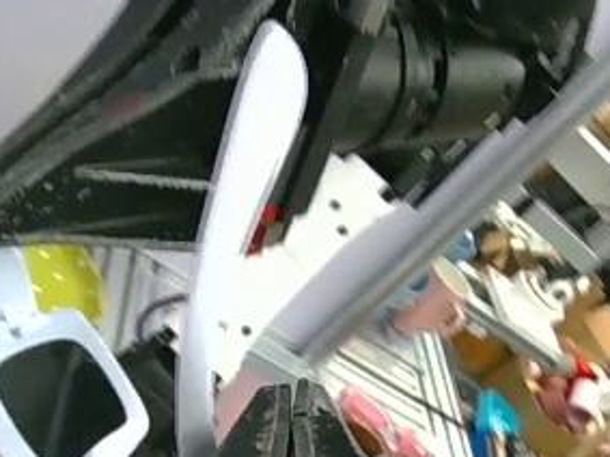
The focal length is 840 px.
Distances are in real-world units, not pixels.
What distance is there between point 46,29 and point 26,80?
5.7cm

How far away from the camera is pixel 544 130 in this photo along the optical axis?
34.51 inches

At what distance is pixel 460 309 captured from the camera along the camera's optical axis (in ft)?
3.999

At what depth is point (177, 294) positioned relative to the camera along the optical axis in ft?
3.133

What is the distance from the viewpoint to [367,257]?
3.229 ft

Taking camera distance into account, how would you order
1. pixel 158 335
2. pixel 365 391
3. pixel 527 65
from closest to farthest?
pixel 527 65
pixel 158 335
pixel 365 391

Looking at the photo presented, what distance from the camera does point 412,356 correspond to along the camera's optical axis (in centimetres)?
125.9

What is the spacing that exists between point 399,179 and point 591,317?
3.478m

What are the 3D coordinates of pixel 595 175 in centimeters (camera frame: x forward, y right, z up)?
(103.7, 35.3, 6.3)

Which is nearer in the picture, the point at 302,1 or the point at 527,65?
the point at 302,1

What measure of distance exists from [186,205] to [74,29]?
23.17 inches

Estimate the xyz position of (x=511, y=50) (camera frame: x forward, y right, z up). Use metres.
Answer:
(0.324, 0.078, 0.066)

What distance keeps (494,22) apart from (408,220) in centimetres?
67.0

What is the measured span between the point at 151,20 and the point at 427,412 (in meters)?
0.992

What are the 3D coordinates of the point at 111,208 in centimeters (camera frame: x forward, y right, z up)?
(25.5, -5.9, 0.6)

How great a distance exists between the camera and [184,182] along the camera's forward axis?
264 millimetres

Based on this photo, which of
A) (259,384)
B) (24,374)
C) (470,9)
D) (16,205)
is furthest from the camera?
(259,384)

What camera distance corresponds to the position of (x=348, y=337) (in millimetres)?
1040

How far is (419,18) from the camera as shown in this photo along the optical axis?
0.297 metres

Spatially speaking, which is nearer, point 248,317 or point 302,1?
point 302,1

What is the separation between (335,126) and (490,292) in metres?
1.338

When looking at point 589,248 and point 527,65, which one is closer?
point 527,65

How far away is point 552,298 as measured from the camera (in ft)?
5.231
